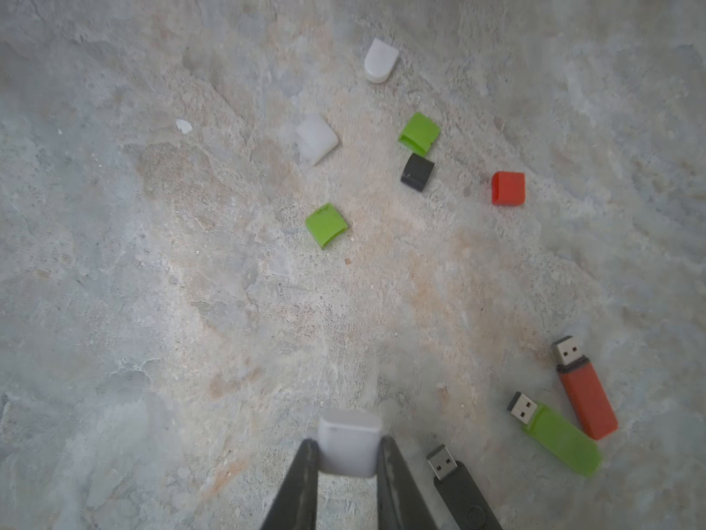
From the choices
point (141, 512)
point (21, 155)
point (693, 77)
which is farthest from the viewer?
point (693, 77)

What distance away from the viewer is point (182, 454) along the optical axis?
0.493ft

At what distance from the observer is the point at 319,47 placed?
19.2 cm

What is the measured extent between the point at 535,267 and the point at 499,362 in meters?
0.058

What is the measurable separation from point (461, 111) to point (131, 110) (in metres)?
0.198

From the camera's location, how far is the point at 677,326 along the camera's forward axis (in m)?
0.186

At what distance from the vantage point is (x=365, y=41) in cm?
19.6

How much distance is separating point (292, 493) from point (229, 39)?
22.4 cm

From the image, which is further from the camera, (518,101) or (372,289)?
(518,101)

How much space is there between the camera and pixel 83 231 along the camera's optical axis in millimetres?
162

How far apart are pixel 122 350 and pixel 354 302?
12.8cm

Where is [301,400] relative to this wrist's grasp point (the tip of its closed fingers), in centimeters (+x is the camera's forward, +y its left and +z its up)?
(6.8, 2.7, -1.5)

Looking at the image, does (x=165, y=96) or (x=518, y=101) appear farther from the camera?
(x=518, y=101)

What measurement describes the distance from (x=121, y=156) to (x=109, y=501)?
17.3 centimetres

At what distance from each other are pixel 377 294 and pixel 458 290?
49 millimetres

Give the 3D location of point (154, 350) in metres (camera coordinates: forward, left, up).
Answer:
(0.156, 0.107, -0.043)

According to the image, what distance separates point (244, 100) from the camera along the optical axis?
182 mm

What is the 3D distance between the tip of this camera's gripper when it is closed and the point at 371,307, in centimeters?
8.6

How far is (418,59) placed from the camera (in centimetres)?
19.7

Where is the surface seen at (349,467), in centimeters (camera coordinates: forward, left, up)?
(8.5, 0.1, -5.5)

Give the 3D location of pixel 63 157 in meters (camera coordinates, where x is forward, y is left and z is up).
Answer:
(0.167, 0.163, 0.057)

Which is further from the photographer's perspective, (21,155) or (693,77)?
(693,77)

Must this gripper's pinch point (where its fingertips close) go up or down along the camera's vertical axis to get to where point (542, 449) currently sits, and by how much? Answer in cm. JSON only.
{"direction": "down", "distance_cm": 4.4}

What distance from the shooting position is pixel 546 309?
0.592ft

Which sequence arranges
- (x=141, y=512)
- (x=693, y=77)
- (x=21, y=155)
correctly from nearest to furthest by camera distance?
(x=141, y=512) → (x=21, y=155) → (x=693, y=77)

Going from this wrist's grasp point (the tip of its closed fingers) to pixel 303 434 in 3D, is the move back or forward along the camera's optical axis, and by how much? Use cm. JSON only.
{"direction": "forward", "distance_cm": 6.5}

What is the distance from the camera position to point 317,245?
174 millimetres
